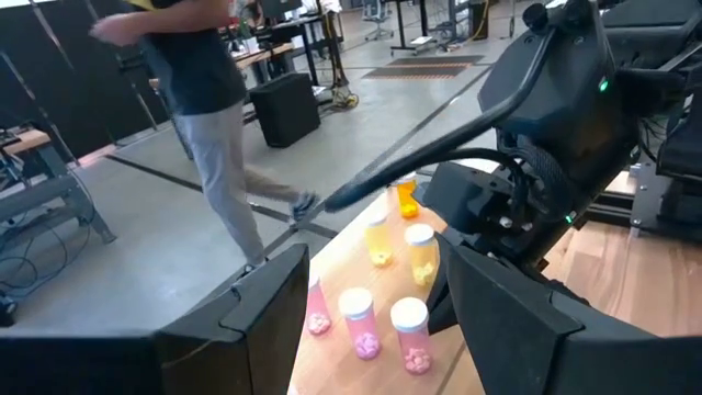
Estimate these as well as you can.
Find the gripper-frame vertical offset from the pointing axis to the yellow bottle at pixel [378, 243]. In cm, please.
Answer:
11.7cm down.
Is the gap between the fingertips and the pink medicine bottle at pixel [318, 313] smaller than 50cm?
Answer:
Yep.
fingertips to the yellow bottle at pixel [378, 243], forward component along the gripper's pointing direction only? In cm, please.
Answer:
24.5cm.
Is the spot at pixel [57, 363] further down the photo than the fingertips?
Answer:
Yep.
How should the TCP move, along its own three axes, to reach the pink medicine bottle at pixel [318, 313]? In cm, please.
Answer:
4.2cm left, 15.1cm down, 17.1cm forward.
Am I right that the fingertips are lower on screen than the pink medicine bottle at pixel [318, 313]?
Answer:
Nope.
